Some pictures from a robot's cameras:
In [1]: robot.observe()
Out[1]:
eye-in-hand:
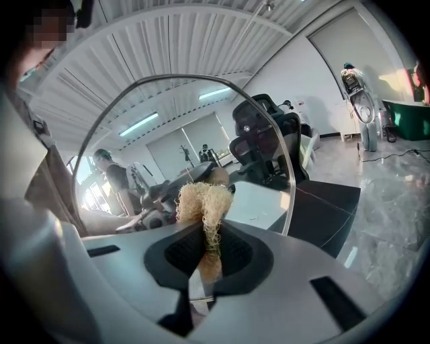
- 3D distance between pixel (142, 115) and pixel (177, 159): 2.17m.
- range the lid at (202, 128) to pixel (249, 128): 3.98m.
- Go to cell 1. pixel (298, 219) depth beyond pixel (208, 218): 0.12m.
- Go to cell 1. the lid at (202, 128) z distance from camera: 4.20m.
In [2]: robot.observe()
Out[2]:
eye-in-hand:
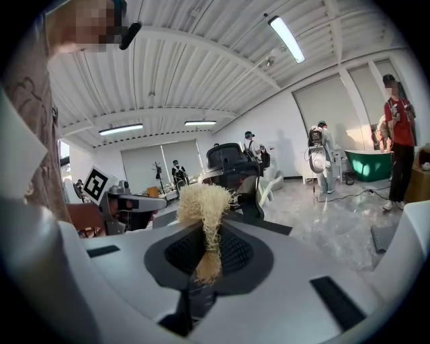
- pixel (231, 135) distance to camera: 4.26m.
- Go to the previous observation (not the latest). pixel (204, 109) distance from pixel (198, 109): 0.27m.
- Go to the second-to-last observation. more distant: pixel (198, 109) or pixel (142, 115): Pixel (198, 109).
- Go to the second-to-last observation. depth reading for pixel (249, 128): 0.58m.
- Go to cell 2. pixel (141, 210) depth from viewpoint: 0.17m.
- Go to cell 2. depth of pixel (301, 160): 2.03m.
